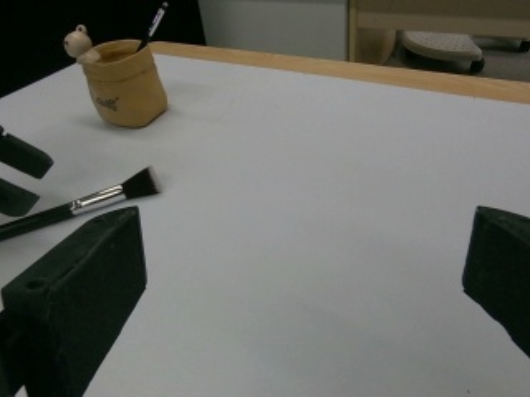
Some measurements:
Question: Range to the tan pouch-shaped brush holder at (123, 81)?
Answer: about 37.5 cm

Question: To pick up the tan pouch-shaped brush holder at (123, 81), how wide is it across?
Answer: about 7.6 cm

